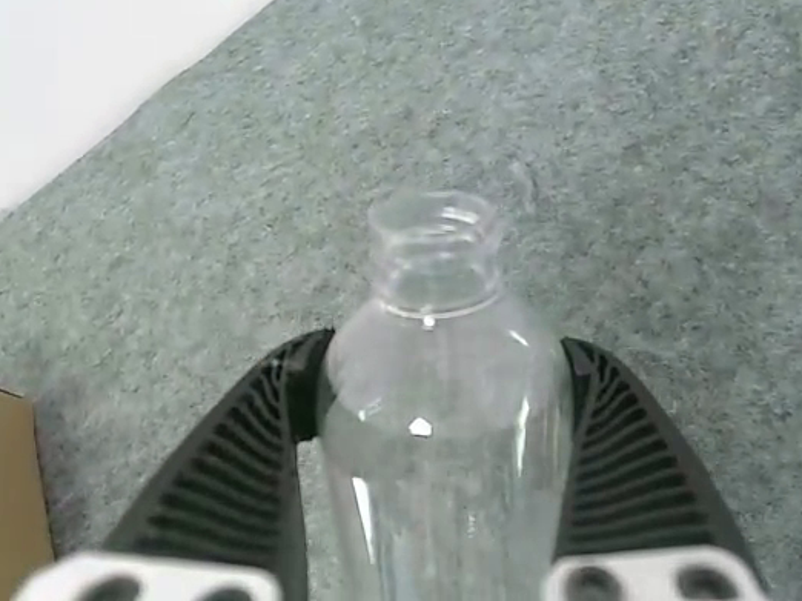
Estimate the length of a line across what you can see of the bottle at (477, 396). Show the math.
Physical size: about 4.3 cm
Edge pixels: (320, 396), (572, 396)
Apparent size = 572 - 320 = 252 px
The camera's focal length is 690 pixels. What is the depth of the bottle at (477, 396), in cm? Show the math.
Distance from the camera = focal length * physical size / apparent size = 690 * 4.3 / 252 = 11.8 cm
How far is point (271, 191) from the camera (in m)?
0.380
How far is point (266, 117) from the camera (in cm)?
41.5
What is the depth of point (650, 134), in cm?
31.9
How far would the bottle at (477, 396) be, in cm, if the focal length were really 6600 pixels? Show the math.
Distance from the camera = focal length * physical size / apparent size = 6600 * 4.3 / 252 = 112.6 cm
